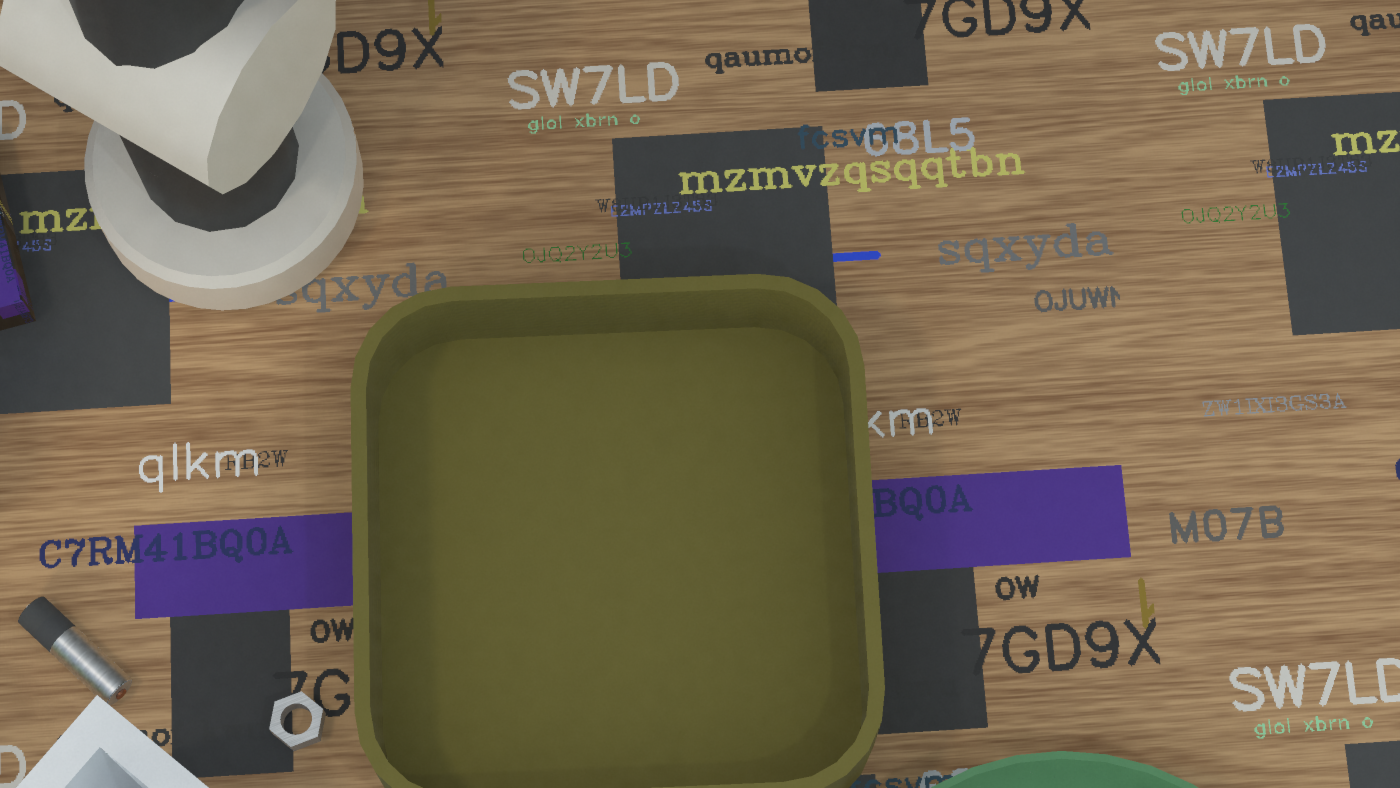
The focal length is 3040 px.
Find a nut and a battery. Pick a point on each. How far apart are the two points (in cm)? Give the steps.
Nut: at (288, 707), depth ≈ 119.1 cm
Battery: at (75, 650), depth ≈ 119.0 cm
Difference in the image plane ≈ 8.6 cm
Depth difference = 119.1 − 119.0 = 0.1 cm
Distance = √(difference in the image plane² + depth difference²) = √(8.6² + 0.1²) = 8.6 cm
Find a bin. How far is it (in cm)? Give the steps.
Position in the image: (615, 538)
Opposite edges: (352, 536), (874, 530)
Size in pixels = √((874 − 352)² + (536 − 530)²) = 522 px
Physical size ≈ 20.0 cm
Depth = focal length × physical size ÷ size in pixels = 3040 × 20.0 ÷ 522 = 116.5 cm
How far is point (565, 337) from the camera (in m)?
1.240
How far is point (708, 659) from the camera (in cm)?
120.1
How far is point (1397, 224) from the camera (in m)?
1.258
